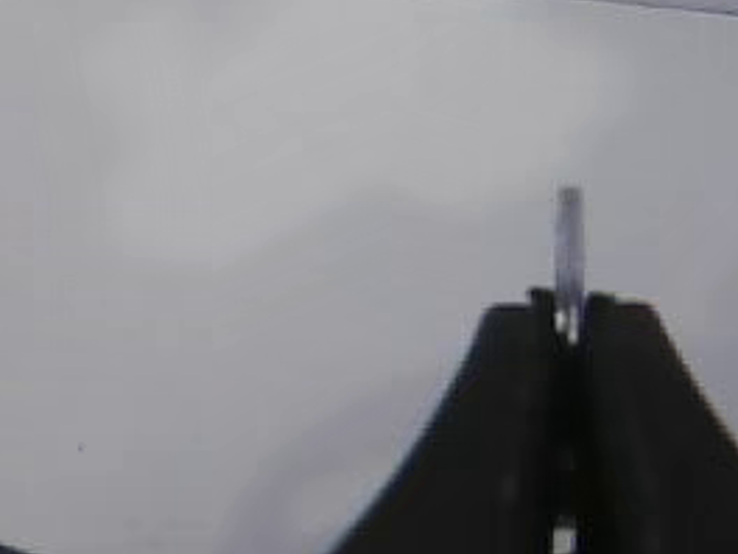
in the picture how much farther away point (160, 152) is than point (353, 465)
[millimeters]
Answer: 70 millimeters
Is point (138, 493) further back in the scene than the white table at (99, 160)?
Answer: no
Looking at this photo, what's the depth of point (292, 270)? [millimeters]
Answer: 358 millimeters
